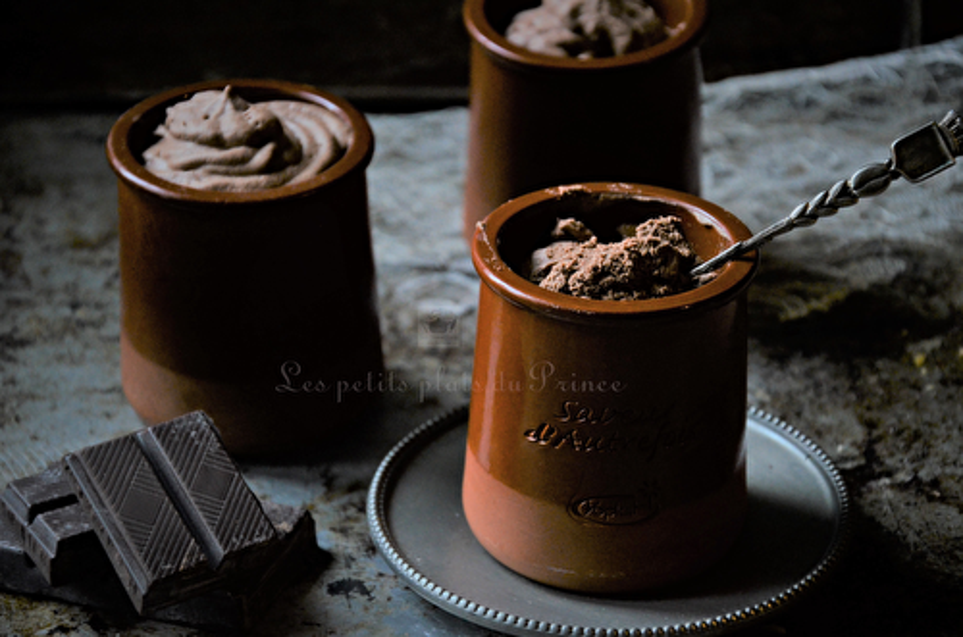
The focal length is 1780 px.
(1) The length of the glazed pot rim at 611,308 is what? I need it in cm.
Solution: 7.0
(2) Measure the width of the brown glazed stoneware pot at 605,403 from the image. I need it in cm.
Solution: 6.9
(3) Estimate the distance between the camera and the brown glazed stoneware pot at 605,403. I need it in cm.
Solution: 43.8
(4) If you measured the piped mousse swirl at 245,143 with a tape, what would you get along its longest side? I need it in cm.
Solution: 5.8
